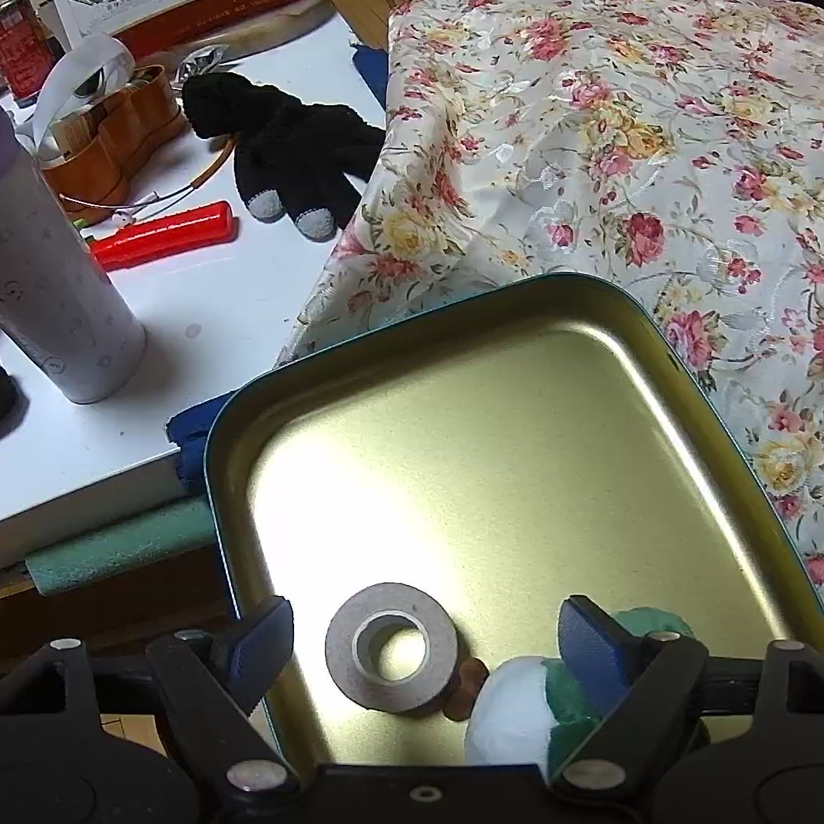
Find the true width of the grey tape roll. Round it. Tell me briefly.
5 cm or so.
